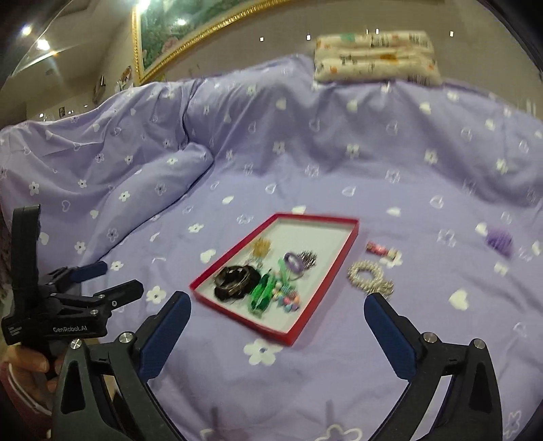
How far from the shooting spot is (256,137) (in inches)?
27.00

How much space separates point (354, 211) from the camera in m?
0.469

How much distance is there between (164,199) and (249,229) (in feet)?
1.349

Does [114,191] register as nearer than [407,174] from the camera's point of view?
No

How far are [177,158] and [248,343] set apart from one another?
77.7cm

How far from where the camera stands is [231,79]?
716 millimetres

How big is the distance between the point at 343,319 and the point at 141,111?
43.24 inches

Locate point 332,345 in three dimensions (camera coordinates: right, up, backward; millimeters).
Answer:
(68, -135, -218)

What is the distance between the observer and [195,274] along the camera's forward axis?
39.7cm

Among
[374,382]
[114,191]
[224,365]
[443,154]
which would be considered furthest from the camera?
[114,191]

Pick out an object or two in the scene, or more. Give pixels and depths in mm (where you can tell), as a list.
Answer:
- pink clip (378, 249): 344 mm
- green braided band (261, 295)
- bangle (236, 280)
- pearl bracelet (368, 276)
- purple scrunchie (499, 241)
- red-rimmed tray (323, 287): 286 mm

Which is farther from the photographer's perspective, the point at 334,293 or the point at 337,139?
the point at 337,139

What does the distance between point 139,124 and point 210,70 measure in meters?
0.510

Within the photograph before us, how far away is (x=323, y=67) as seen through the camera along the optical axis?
0.542m

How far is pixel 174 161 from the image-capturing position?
0.735 meters

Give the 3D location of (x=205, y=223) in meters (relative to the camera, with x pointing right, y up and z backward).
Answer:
(-0.200, 0.026, -0.569)

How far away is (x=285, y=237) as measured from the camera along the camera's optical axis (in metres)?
0.464

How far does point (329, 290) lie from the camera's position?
30.3cm
